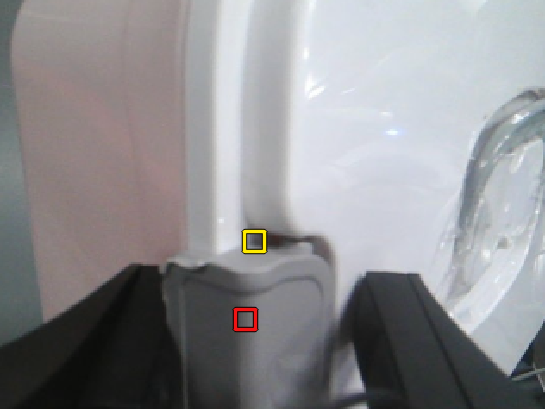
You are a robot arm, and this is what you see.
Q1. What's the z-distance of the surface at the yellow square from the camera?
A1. 96 millimetres

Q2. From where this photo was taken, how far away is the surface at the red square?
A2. 86 millimetres

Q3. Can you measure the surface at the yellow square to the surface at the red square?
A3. 16 millimetres

